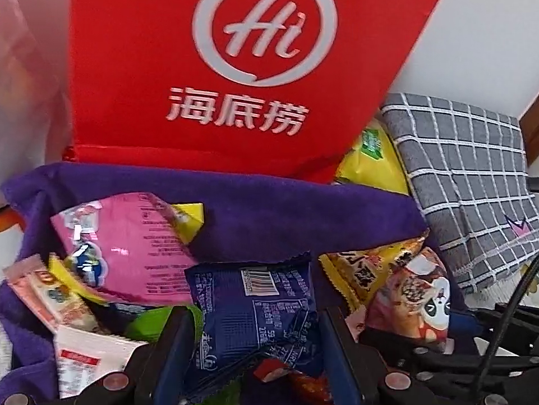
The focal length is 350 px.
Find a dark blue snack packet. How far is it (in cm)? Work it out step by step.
Position in the image: (259, 313)
Edges: (202, 333), (314, 323)
Apparent size = sqrt((314 - 202)^2 + (333 - 323)^2) = 112 px
Physical size: about 3.7 cm
Depth = focal length * physical size / apparent size = 350 * 3.7 / 112 = 11.6 cm
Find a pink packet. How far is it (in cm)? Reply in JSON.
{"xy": [122, 246], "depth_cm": 16.7}
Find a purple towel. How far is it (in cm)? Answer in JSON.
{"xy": [256, 216], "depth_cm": 28.0}
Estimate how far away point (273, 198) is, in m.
0.278
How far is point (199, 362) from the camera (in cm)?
10.0
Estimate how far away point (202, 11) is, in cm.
15.9
